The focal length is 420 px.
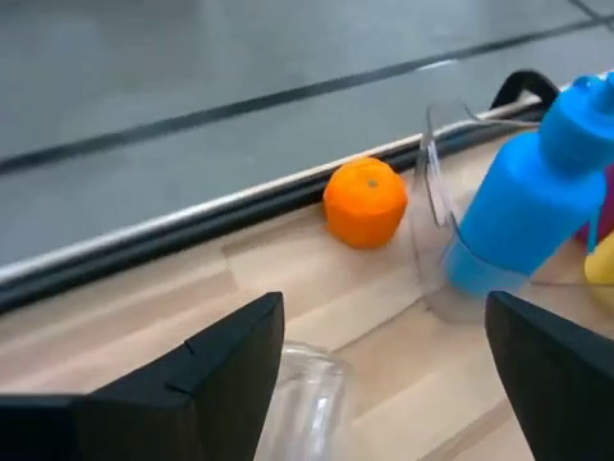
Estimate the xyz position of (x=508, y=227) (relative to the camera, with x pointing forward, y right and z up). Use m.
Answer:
(0.262, 0.134, 0.002)

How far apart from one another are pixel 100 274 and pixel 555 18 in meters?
2.99

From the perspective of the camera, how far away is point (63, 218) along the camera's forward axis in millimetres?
1446

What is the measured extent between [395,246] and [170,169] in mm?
1354

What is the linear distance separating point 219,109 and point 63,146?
1.933ft

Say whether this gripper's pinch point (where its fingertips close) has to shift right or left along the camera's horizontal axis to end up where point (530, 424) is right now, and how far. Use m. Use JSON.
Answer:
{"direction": "right", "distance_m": 0.025}

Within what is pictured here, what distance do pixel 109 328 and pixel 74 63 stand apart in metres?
1.99

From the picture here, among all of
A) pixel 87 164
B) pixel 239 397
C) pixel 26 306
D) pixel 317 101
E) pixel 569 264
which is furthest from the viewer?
pixel 317 101

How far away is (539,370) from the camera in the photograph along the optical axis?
7.8 cm

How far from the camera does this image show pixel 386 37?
7.075ft

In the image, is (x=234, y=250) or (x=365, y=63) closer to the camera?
(x=234, y=250)

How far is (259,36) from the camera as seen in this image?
2095 millimetres

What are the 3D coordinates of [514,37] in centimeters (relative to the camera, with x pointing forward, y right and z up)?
(224.6, 118.6, 110.1)

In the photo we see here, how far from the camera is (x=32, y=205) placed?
147.1 centimetres

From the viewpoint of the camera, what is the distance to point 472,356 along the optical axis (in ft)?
1.04

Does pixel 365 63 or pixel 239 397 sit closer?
pixel 239 397

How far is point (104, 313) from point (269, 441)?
158mm

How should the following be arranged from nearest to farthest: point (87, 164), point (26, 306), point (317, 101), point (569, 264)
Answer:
point (26, 306)
point (569, 264)
point (87, 164)
point (317, 101)

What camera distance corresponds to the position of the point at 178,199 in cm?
149.6

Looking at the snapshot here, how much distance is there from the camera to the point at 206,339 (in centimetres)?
7.9

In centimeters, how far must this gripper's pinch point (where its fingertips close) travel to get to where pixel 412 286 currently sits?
25.4

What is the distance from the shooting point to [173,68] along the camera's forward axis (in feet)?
6.32

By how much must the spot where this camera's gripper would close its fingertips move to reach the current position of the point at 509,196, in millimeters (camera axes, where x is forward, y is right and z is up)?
(141, 106, 42)

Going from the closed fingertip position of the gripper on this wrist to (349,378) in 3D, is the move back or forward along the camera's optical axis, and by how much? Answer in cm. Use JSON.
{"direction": "forward", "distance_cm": 19.8}

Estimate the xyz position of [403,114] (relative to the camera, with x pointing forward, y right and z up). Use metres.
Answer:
(1.810, 0.432, 0.514)

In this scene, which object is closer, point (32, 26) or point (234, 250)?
point (234, 250)

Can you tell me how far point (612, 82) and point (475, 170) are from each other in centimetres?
23.4
